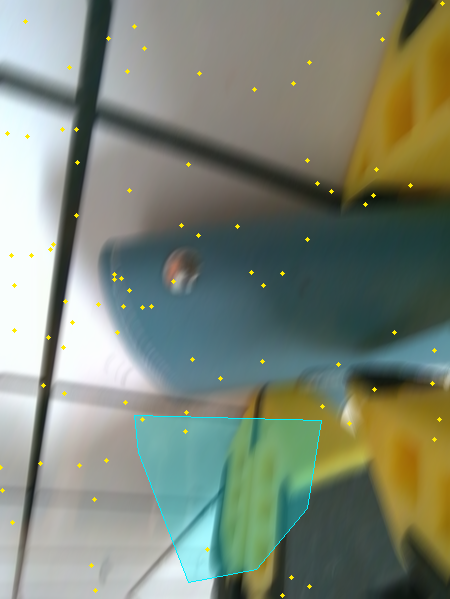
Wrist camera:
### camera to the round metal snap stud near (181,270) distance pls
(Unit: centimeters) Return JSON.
{"estimate_cm": 7.5}

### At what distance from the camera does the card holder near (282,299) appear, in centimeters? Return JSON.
{"estimate_cm": 7.8}

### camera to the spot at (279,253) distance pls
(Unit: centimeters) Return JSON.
{"estimate_cm": 7.7}

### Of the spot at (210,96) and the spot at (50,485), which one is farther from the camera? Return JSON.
{"estimate": "spot at (50,485)"}

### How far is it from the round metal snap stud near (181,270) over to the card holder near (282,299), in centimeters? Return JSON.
{"estimate_cm": 2.2}

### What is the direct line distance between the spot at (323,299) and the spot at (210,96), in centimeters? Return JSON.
{"estimate_cm": 4.8}

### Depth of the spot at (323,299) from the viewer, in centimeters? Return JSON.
{"estimate_cm": 7.9}

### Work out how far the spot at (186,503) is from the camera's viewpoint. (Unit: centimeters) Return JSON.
{"estimate_cm": 21.7}

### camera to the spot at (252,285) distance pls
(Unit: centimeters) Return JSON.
{"estimate_cm": 7.7}

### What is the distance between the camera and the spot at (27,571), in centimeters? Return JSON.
{"estimate_cm": 27.7}

